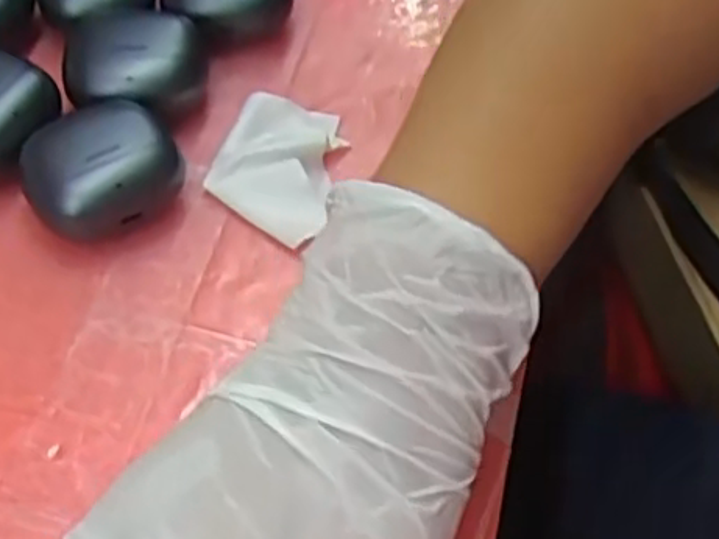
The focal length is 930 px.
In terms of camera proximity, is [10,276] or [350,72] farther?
[350,72]

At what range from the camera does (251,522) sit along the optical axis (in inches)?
7.67

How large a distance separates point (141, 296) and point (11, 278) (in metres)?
0.049

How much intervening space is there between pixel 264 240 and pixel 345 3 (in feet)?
0.475

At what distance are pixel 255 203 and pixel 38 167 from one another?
3.18 inches

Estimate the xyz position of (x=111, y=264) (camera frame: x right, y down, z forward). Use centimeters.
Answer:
(-9.2, -0.2, 34.0)

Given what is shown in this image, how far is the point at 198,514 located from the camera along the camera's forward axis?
199 mm

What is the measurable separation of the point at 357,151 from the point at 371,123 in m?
0.014

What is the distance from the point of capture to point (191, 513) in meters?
0.200

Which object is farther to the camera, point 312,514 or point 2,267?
point 2,267

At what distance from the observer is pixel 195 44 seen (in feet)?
1.281

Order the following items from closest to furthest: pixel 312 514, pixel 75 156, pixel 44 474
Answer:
pixel 312 514, pixel 44 474, pixel 75 156

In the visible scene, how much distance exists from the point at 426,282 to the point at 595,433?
12.91 inches

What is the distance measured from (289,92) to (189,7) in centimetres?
5.7

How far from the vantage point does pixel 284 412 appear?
8.10 inches

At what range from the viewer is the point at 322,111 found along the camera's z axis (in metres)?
0.393

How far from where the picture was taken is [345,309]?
21.2 centimetres

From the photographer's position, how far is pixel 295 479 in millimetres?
198

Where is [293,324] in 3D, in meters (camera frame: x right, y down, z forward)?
(-0.015, 0.013, 0.218)

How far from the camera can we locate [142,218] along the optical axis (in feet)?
1.114

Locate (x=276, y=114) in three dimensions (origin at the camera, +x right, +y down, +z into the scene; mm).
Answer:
(-34, -64, 379)

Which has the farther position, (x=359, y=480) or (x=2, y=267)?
(x=2, y=267)

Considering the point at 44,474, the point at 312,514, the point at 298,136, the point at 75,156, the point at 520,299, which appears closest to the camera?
the point at 312,514
